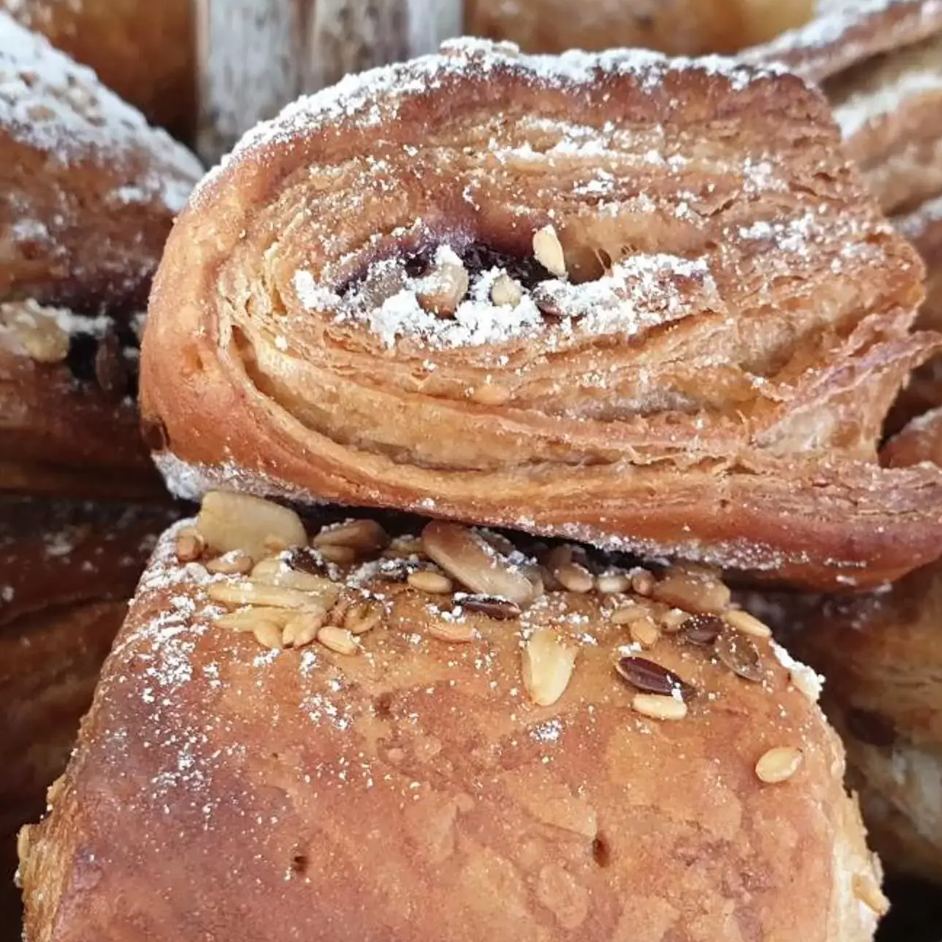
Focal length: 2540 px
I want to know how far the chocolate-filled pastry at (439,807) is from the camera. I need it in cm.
23.5 cm.
